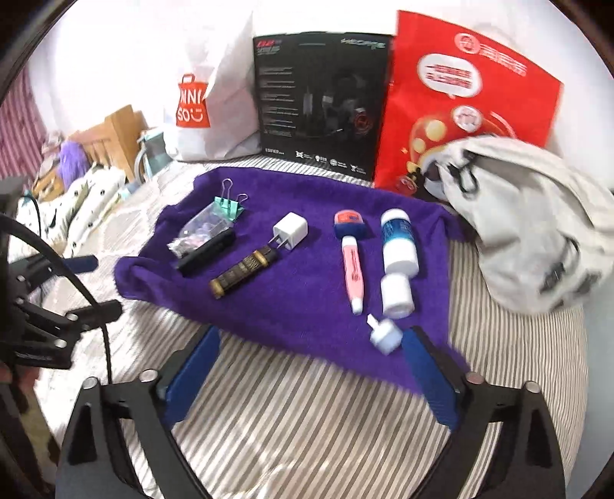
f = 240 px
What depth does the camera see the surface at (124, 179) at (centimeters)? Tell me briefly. Along the camera's viewing axis, the surface at (124, 179) is 74.0 cm out.
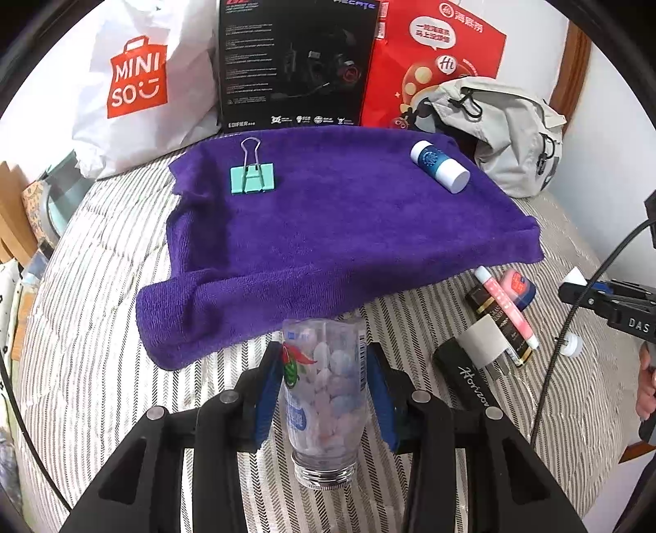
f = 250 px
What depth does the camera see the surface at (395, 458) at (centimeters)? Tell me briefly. Along the camera's viewing axis, the surface at (395, 458) is 11.4 cm out.
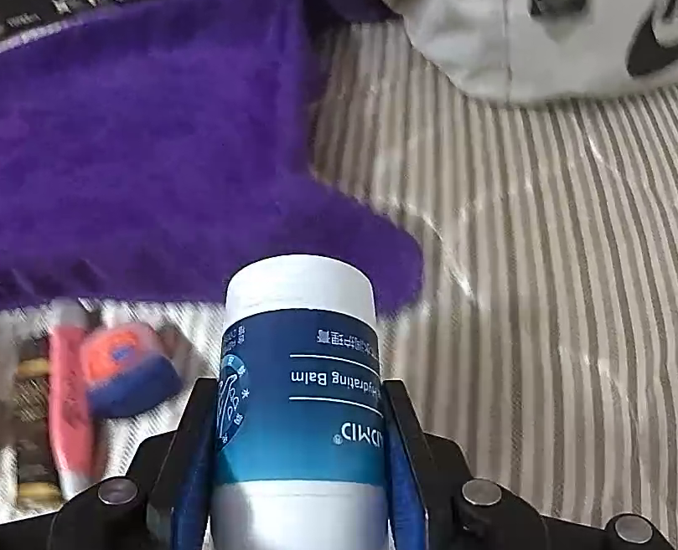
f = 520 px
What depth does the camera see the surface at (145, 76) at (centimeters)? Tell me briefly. Along the camera's viewing axis, the surface at (145, 76) is 30.0 cm out.
